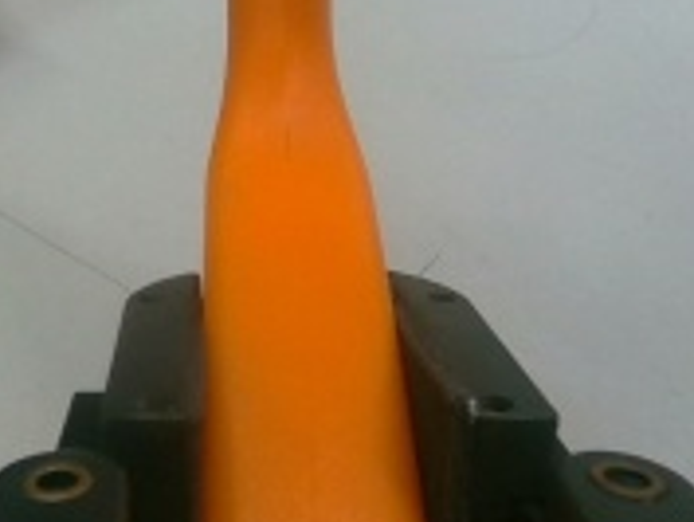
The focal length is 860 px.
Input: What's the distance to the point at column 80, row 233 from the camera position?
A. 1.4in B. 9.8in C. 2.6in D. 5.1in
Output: B
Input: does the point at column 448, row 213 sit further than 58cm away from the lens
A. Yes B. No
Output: B
